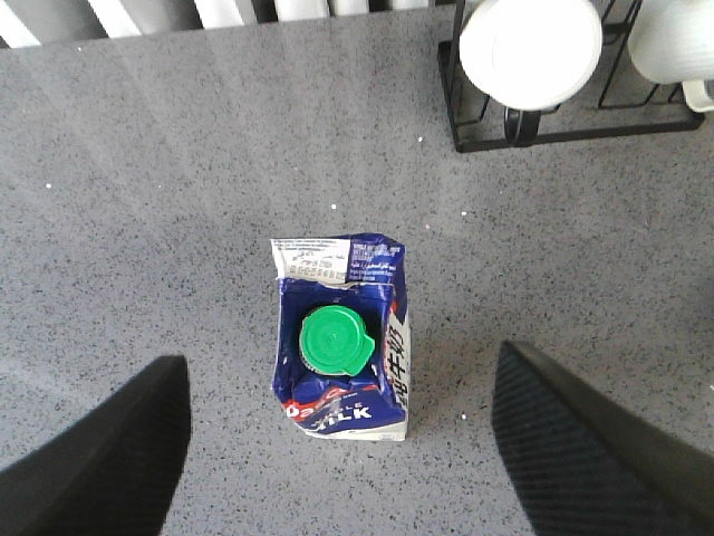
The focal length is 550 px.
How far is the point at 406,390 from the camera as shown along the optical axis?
324 millimetres

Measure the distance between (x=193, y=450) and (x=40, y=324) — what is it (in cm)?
17.5

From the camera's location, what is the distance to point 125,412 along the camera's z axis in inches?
3.37

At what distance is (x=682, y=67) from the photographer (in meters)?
0.427

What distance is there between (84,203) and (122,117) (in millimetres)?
101

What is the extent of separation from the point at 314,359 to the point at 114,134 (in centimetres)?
40.9

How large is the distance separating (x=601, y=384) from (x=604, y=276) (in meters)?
0.091

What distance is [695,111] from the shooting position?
51.6 centimetres

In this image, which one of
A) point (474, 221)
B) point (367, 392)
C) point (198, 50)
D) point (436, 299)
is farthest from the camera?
point (198, 50)

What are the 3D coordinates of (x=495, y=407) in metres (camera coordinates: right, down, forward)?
(0.028, 0.034, 0.113)

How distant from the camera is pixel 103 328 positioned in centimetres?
46.1

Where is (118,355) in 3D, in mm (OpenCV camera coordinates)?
(-195, 92, 451)

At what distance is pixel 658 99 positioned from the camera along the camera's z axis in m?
0.527

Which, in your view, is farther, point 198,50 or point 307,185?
point 198,50

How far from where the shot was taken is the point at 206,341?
45.2 cm

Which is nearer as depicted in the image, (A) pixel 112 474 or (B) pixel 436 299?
(A) pixel 112 474

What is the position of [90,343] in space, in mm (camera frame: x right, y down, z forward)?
(-221, 83, 456)

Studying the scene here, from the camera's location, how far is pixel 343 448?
411 millimetres

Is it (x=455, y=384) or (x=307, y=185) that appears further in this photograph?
(x=307, y=185)

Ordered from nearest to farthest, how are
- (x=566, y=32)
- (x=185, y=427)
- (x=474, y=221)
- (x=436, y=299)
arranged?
(x=185, y=427) < (x=566, y=32) < (x=436, y=299) < (x=474, y=221)

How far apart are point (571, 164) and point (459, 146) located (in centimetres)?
10.5

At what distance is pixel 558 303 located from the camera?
45.2cm

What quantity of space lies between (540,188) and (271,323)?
0.269m
